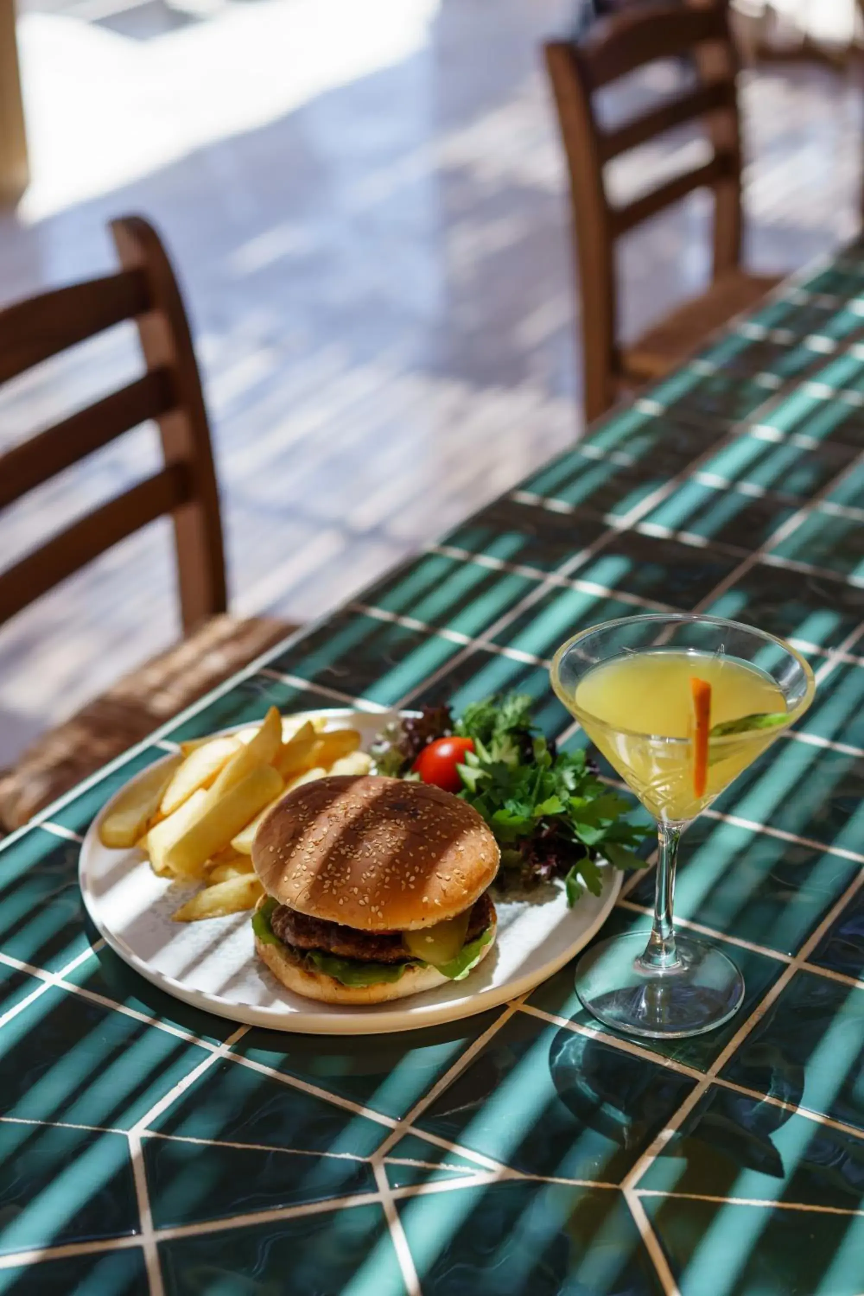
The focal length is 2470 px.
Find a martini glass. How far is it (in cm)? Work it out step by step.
Pixel: (672, 789)
Edge pixels: (653, 1038), (684, 618)
Span in the image = sqrt((684 - 653)^2 + (1038 - 618)^2) = 421 px
Real span ≈ 19.2 cm
Distance from the camera = focal length * real span / span in the image = 2470 * 19.2 / 421 = 112.6 cm
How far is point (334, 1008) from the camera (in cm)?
112.0
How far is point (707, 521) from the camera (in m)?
1.596
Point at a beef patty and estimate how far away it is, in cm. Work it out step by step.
Pixel: (360, 940)
Edge pixels: (275, 935), (492, 922)
Span in the image = sqrt((492 - 275)^2 + (935 - 922)^2) = 217 px
Real span ≈ 9.9 cm
Distance from the camera = focal length * real span / span in the image = 2470 * 9.9 / 217 = 112.7 cm
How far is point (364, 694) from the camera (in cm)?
139.6
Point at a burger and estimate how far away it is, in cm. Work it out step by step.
Pixel: (372, 889)
Edge pixels: (258, 905), (493, 876)
Span in the image = sqrt((493 - 258)^2 + (905 - 876)^2) = 237 px
Real span ≈ 10.8 cm
Distance from the camera = focal length * real span / span in the image = 2470 * 10.8 / 237 = 112.6 cm
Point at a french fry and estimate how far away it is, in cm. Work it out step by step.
Pixel: (222, 821)
Edge pixels: (171, 870), (275, 770)
Span in the image = sqrt((275 - 171)^2 + (870 - 770)^2) = 144 px
Real span ≈ 7.0 cm
Distance from the camera = focal length * real span / span in the image = 2470 * 7.0 / 144 = 120.1 cm
